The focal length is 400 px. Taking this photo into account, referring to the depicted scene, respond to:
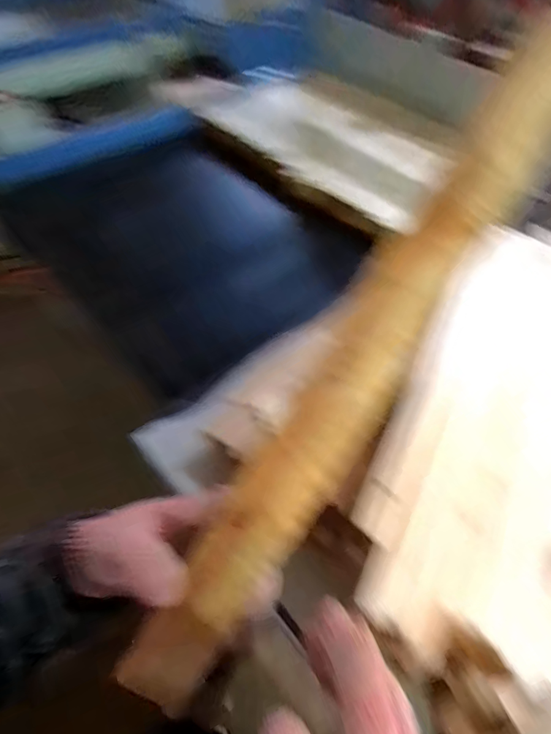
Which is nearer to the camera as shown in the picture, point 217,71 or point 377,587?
point 377,587

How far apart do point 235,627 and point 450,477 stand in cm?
20.4

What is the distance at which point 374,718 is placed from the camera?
177mm

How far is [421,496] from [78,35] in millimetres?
2003

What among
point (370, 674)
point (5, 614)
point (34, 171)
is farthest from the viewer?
point (34, 171)

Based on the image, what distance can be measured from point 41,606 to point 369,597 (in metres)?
0.257

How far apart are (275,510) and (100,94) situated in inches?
82.55

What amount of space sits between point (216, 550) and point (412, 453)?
0.597 feet

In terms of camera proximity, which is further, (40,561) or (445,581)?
(40,561)

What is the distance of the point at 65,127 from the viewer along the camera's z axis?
1123mm

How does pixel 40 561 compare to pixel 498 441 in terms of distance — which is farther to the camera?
pixel 498 441

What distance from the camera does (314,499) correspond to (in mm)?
250

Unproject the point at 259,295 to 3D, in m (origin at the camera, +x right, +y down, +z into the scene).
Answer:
(-0.038, -0.188, 1.101)

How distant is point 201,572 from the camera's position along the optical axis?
0.258m

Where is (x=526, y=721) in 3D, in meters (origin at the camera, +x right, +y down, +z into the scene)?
(0.177, 0.250, 0.257)

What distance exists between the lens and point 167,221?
0.979 meters

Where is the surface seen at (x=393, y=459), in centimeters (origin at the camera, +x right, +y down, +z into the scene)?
(10.1, 8.0, 33.4)

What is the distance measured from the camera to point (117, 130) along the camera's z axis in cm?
114.2

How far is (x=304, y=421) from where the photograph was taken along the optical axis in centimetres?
25.3

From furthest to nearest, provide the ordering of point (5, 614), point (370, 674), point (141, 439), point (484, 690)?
1. point (141, 439)
2. point (5, 614)
3. point (484, 690)
4. point (370, 674)

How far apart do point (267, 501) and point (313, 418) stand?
0.060 metres

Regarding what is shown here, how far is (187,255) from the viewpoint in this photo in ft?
3.337

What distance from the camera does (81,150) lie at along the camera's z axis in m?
1.170
